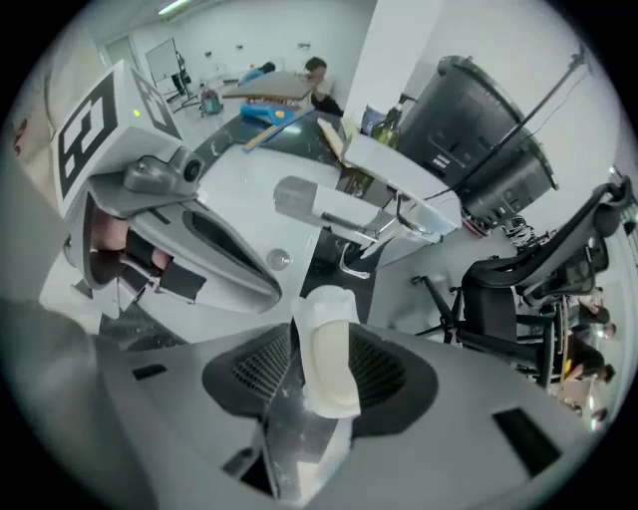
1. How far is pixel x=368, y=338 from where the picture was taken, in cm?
About 8.8 cm from the camera.
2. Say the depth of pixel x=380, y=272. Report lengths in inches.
It's roughly 33.4 in from the lens.
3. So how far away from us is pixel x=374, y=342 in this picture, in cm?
8.0 cm from the camera.
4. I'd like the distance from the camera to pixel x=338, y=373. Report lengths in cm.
About 13.7 cm.
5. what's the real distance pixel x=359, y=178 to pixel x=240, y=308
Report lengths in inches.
Somewhere around 13.4 in.
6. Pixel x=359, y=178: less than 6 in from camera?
No.
